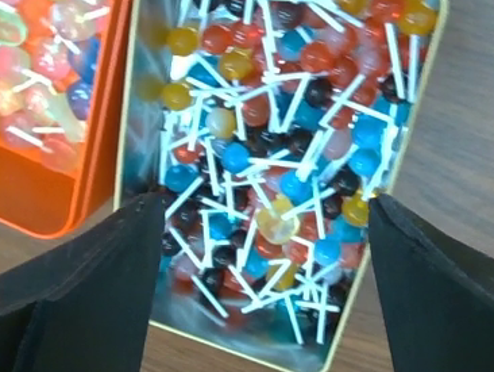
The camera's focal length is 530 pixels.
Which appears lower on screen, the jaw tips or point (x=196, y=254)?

Point (x=196, y=254) is lower in the photo.

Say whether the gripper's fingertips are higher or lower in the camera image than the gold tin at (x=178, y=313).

The gripper's fingertips are higher in the camera image.

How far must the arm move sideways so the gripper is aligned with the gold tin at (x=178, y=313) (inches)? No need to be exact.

I'd say 2 inches to the left.

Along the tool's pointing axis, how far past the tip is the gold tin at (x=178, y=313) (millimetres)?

About 27 millimetres.

